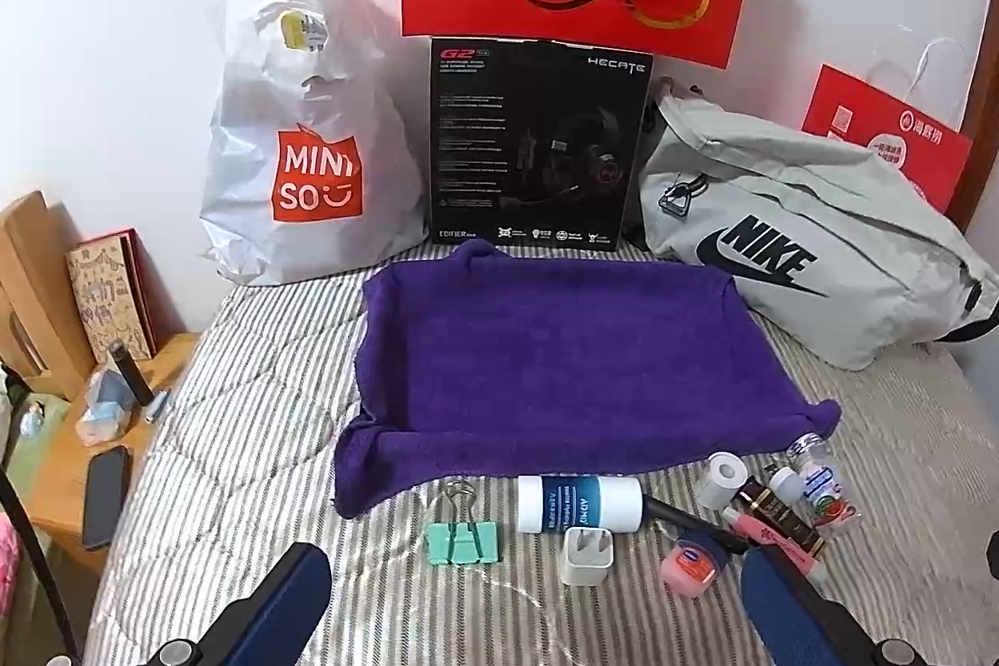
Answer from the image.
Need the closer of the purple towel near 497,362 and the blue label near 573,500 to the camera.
The blue label, by the look of it.

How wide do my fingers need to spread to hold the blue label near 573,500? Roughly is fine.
Somewhere near 0.03 metres.

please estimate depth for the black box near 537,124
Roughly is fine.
Somewhere near 0.42 metres.

